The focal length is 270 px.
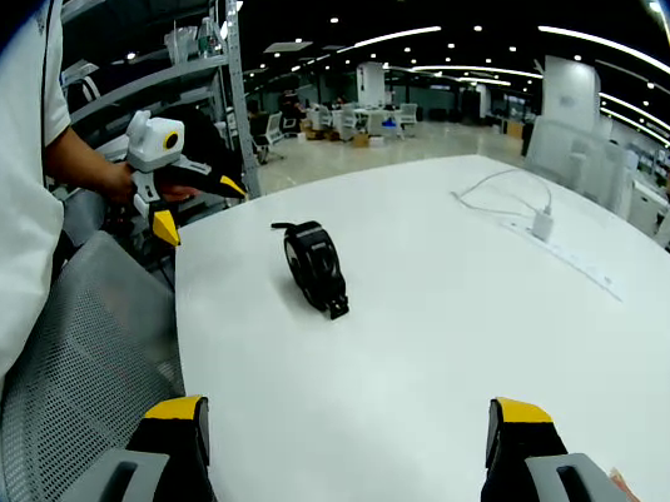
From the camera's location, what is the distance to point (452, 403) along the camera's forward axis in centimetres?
18.8

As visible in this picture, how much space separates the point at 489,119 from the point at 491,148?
60.65 inches

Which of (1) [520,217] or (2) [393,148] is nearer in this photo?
(1) [520,217]

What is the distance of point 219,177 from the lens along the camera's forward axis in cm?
36.8

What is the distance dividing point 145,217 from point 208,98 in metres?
1.904

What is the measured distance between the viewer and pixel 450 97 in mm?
4623

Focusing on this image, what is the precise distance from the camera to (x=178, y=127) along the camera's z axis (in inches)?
10.97

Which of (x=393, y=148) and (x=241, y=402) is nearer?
(x=241, y=402)

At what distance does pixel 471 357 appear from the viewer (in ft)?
0.740

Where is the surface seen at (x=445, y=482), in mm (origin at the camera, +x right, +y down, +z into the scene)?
(81, 173, 129)

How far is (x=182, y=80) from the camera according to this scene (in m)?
0.892

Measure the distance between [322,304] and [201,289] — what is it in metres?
0.189

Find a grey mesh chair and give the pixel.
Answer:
(83,363)

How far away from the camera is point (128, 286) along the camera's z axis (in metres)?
0.268

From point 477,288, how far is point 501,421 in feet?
0.863

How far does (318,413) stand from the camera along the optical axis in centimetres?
19.5

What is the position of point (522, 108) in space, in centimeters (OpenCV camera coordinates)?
(366.0, -295.1, 374.1)

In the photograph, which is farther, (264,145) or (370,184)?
(264,145)
